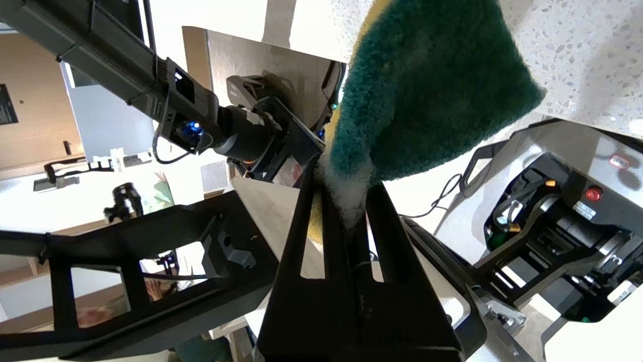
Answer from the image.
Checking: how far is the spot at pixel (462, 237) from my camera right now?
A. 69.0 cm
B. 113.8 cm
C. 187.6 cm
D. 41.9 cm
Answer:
B
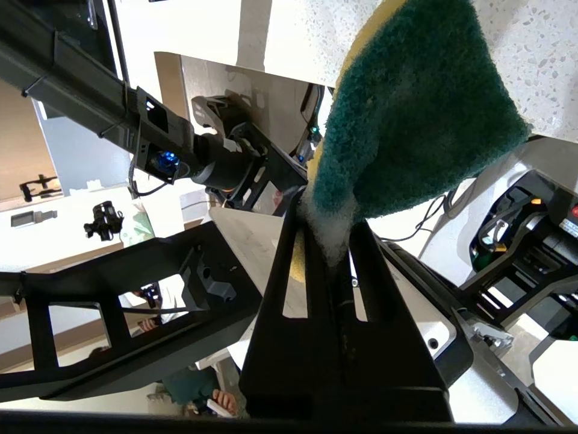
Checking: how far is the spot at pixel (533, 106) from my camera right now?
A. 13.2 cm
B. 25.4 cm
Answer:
B
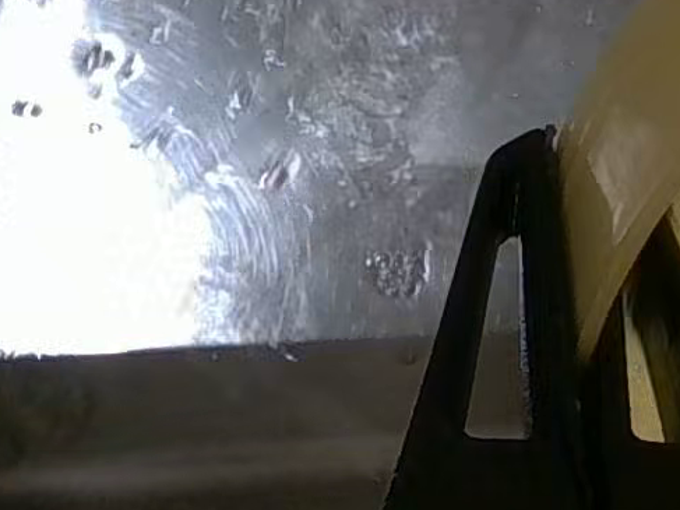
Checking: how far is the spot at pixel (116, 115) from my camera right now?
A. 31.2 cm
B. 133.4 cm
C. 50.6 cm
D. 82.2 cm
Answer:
A
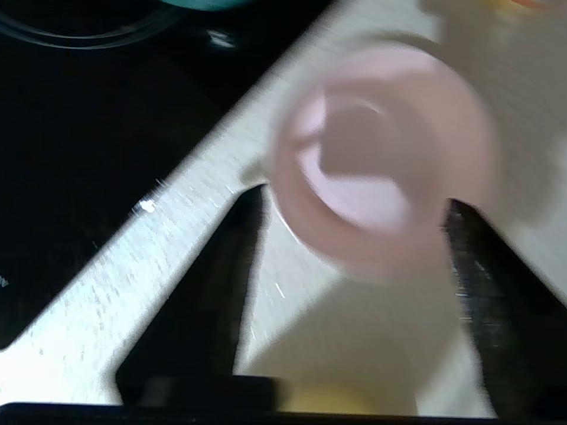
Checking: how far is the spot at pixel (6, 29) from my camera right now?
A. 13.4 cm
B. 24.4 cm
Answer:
B
